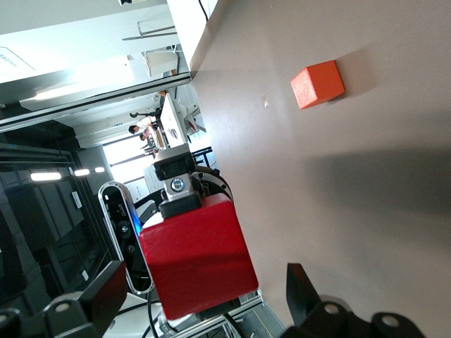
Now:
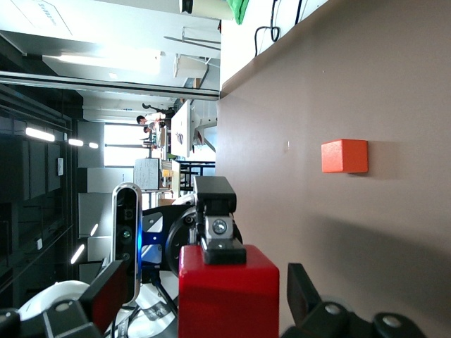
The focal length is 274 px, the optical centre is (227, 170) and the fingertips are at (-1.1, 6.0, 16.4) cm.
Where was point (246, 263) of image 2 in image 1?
[202, 206]
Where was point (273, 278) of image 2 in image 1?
[228, 211]
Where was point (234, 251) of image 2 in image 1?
[186, 198]
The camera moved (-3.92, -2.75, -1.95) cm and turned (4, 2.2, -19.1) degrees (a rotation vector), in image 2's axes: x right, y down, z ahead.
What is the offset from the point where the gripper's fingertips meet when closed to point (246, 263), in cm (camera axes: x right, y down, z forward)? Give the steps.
Match in image 1: (202, 206)
Lens distortion: small
Without the rotation = (202, 206) rotated by (-4, -2.2, 19.1) degrees = (177, 213)
Parallax in x = 177 − 246 = -69 px
Pixels from centre = 177 − 227 = -50 px
Depth = (focal length × move right − pixels from centre × move ahead) ÷ parallax = (274 × (-3.92) − (-50) × (-1.95)) ÷ (-69) = (-1074.08 − 97.5) ÷ (-69) = -1171.58 ÷ (-69) = 17.0 cm
Right of the camera = (x − centre x) × depth ÷ focal length = (246 − 227) × 17.0 ÷ 274 = 1.2 cm
Down from the camera = (y − centre y) × depth ÷ focal length = (263 − 170) × 17.0 ÷ 274 = 5.8 cm
Offset = (right, down, depth) − fingertips = (1.2, 5.8, 17.0) − (-1.1, 6.0, 16.4) = (2.3, -0.2, 0.6) cm
Between the fingers? maybe
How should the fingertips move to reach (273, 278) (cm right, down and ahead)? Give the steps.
Match in image 1: (228, 211)
Lens distortion: small
Without the rotation = (228, 211) rotated by (-4, -2.2, 19.1) degrees = (201, 227)
Parallax in x = 201 − 273 = -72 px
Pixels from centre = 201 − 227 = -26 px
Depth = (focal length × move right − pixels from centre × move ahead) ÷ parallax = (274 × (-3.92) − (-26) × (-1.95)) ÷ (-72) = (-1074.08 − 50.7) ÷ (-72) = -1124.78 ÷ (-72) = 15.6 cm
Right of the camera = (x − centre x) × depth ÷ focal length = (273 − 227) × 15.6 ÷ 274 = 2.6 cm
Down from the camera = (y − centre y) × depth ÷ focal length = (278 − 170) × 15.6 ÷ 274 = 6.1 cm
Offset = (right, down, depth) − fingertips = (2.6, 6.1, 15.6) − (-1.1, 6.0, 16.4) = (3.7, 0.1, -0.8) cm
Between the fingers? maybe
